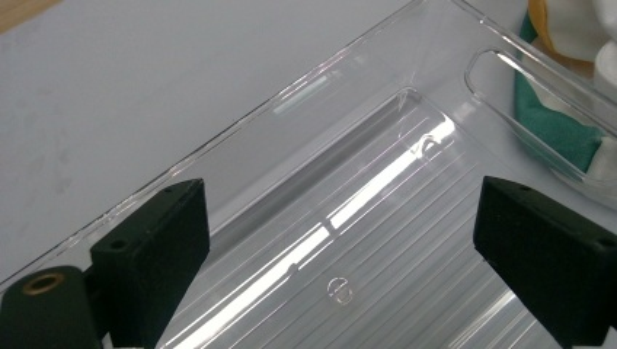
Can you tell how far pixel (x=237, y=150) is from the camera? (in centimetres) Just the number.
=> 21.6
Can you tell how far pixel (x=233, y=208) is from the camera? (in centimetres) Just the number.
=> 20.1
What distance is there between pixel (x=457, y=197) and pixel (x=237, y=150)? (in centimetres) Just the number.
=> 14.4
Is pixel (x=69, y=268) nearer to the point the photo was taken from than pixel (x=457, y=197)?
=> Yes
Estimate how far pixel (x=368, y=247) lies from pixel (x=69, y=268) in the physical scene. (in centimetres) Just the number.
=> 14.7
Which is closest to the camera between pixel (x=309, y=37) and pixel (x=419, y=154)?
=> pixel (x=419, y=154)
Compute the norm of the vector from pixel (x=309, y=37) to pixel (x=233, y=208). (in centimetres) Just the number.
=> 14.8
How far off is pixel (x=368, y=247) from whoever took this picture? (in centimetres) Just the number.
=> 18.4
